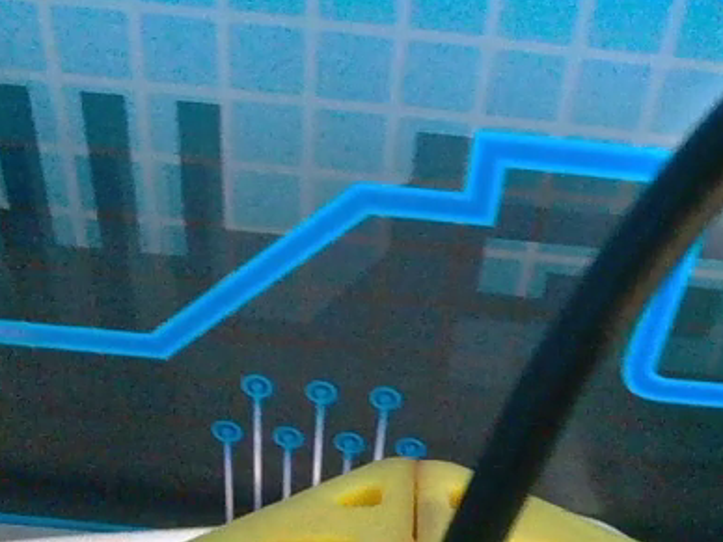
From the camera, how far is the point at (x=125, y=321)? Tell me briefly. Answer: From where the picture was taken, the point at (x=125, y=321) is about 40.0 centimetres away.
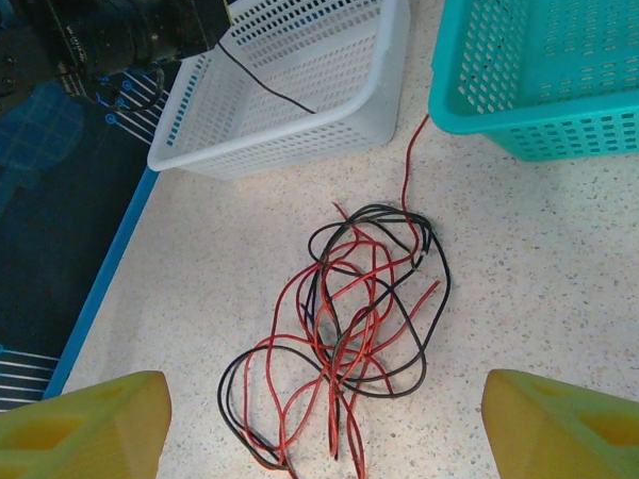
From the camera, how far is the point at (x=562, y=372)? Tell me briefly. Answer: From where the picture was taken, the point at (x=562, y=372) is about 27.9 centimetres away.
